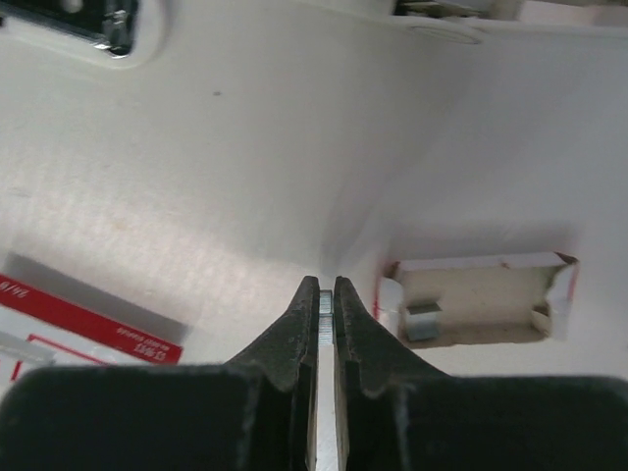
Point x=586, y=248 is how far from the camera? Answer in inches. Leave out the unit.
6.6

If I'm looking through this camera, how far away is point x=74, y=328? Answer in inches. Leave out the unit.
5.7

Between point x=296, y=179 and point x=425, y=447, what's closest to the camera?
point x=425, y=447

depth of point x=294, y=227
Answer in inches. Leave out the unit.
6.0

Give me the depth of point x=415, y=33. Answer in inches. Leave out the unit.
5.1

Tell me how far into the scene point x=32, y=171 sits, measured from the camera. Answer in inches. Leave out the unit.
5.4

